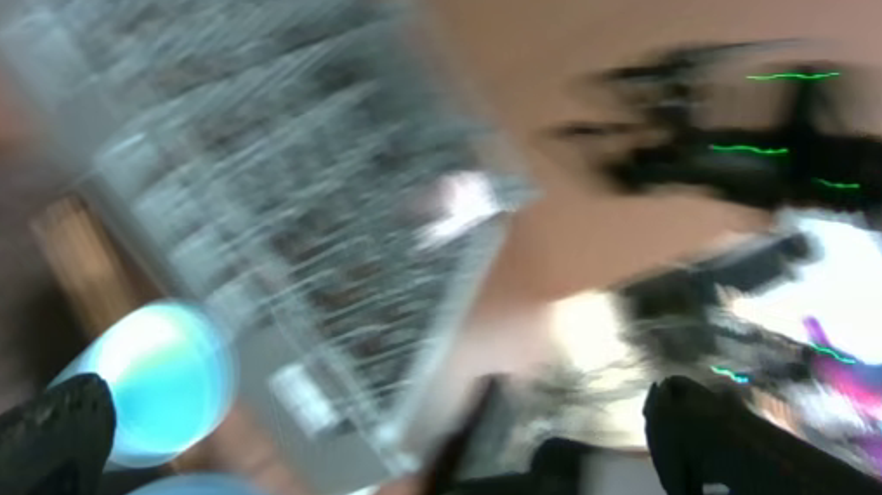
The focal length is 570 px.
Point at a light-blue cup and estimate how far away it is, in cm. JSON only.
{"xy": [162, 360], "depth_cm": 32.7}
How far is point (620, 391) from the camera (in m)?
2.921
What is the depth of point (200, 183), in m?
0.370
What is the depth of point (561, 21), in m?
0.862
